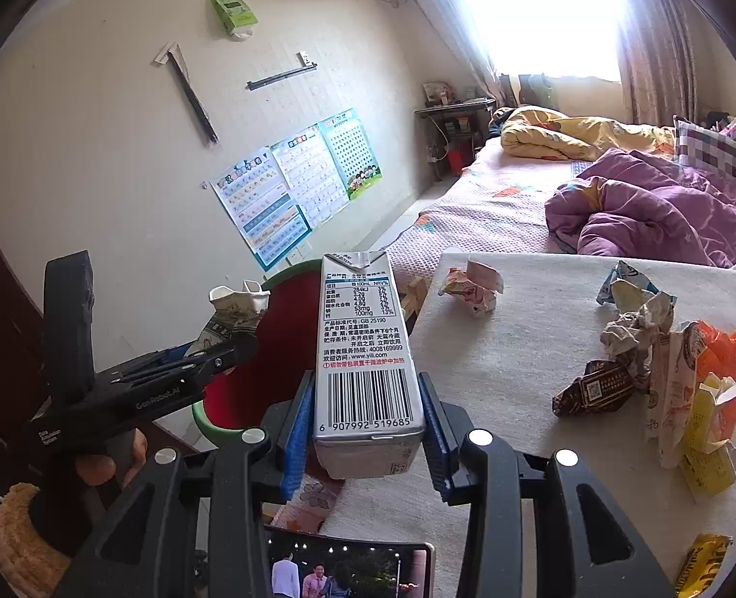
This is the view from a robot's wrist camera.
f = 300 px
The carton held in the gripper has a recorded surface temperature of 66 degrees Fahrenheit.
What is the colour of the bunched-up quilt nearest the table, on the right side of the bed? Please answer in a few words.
Purple
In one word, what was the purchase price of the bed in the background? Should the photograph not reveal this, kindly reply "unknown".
Unknown
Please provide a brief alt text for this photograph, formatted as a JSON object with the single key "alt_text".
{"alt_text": "A gripper holds a printed carton beside a table scattered with crumpled wrappers, with an unmade bed in the background."}
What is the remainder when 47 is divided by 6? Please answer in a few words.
The remainder is 5
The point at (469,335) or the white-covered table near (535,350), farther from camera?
The point at (469,335)
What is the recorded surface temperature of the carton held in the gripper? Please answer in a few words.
66 degrees Fahrenheit
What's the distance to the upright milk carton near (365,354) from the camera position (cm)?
Approximately 11.1 cm
